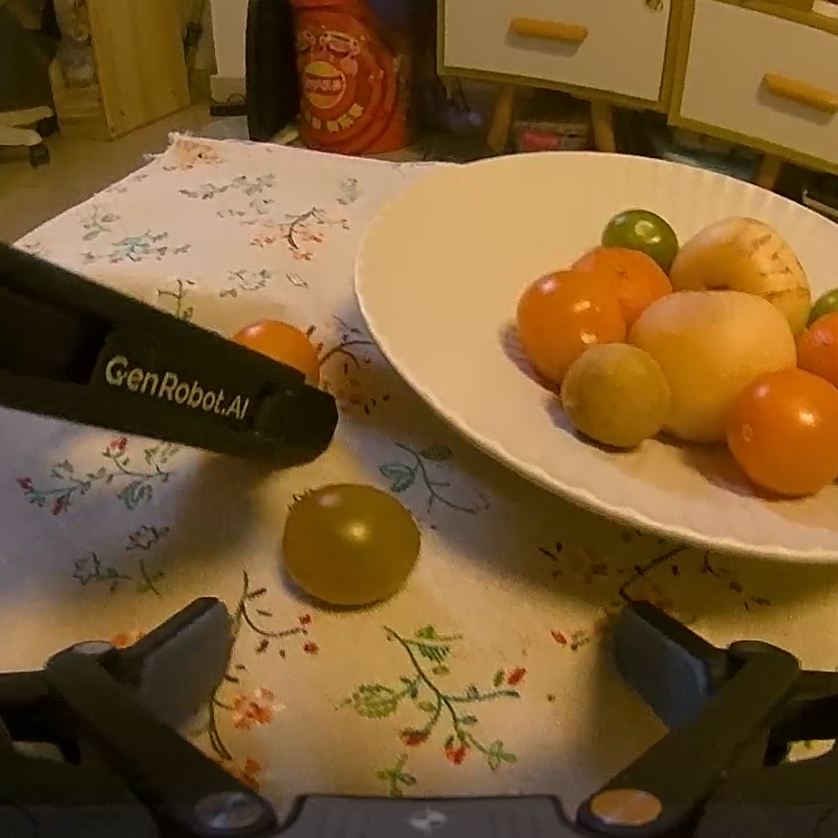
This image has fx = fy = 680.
Question: Planning a pinch grasp on the olive-green tomato at (x=351, y=544): how wide is it? A rough figure will do. Don't use digits.
Answer: thirty-three millimetres

Question: Tell me the distance between the camera and the olive-green tomato at (x=351, y=544). A rough figure will do. Don't use digits.
Answer: one hundred forty-nine millimetres

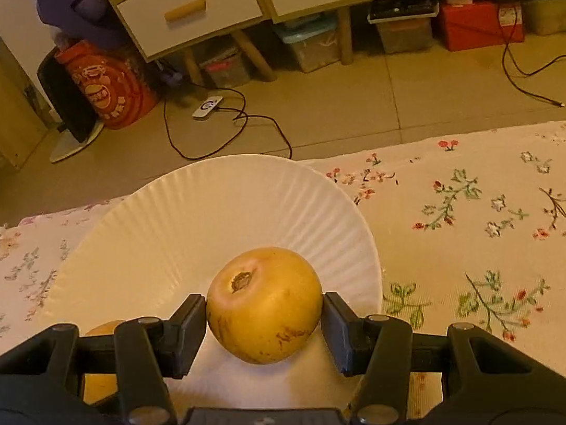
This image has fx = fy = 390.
Question: Planning a pinch grasp on the yellow fruit at (x=267, y=297): how wide is it? A rough figure will do. Don't use digits.
Answer: forty-six millimetres

Question: Tell me the distance between the camera and the floral cloth at (x=526, y=223). A rough figure will do. Don't use digits.
Answer: one hundred eighty millimetres

